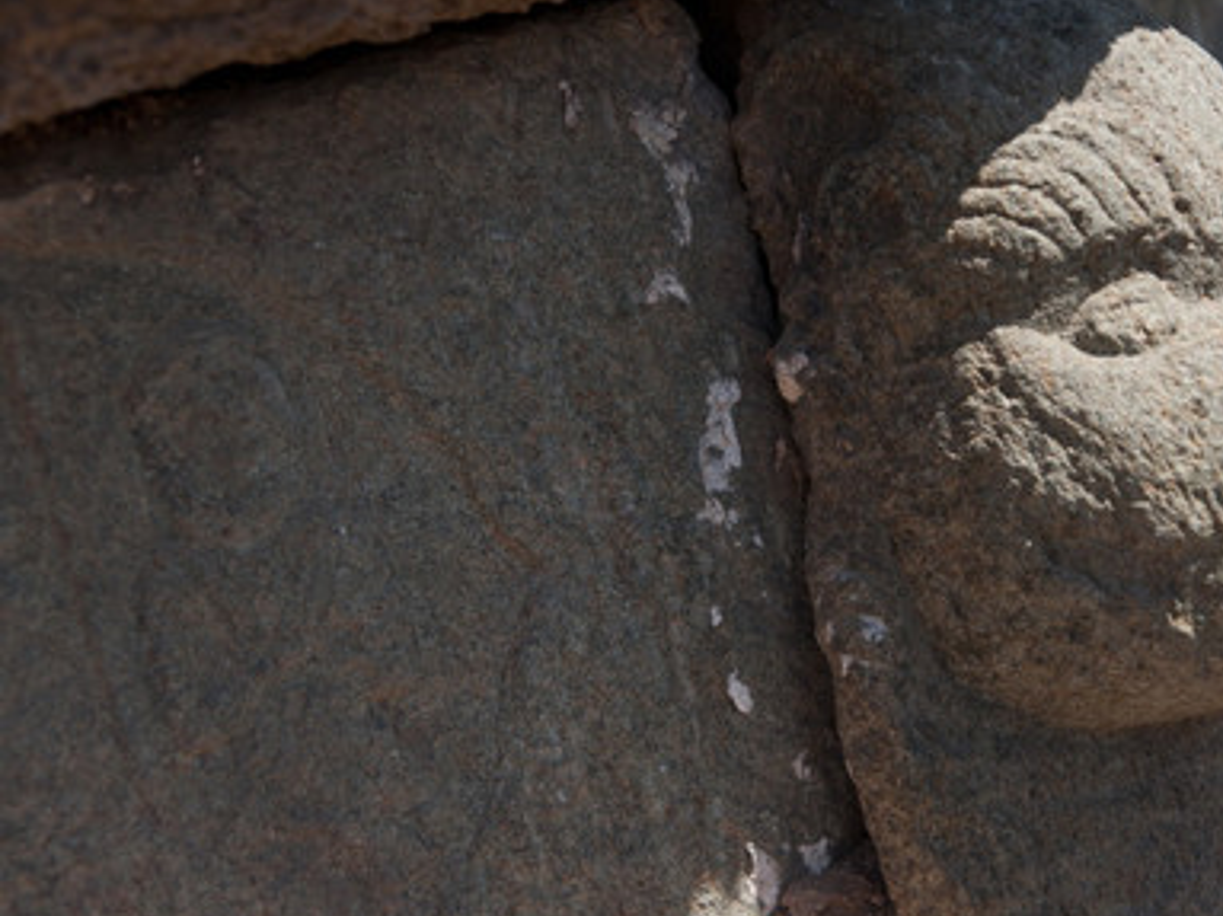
The stone base near 1090,847 appears at a camera distance of 99.4 cm.
The object referred to as the carved eye near 1125,317 is roughly 3.7 cm long.
Measured from the camera, the carved eye near 1125,317 is 96.6 cm away.
The stone sculpture near 1061,467 is at a depth of 94.9 cm.
Going straight from the stone sculpture near 1061,467 to the stone base near 1090,847 covers 14.0 cm.
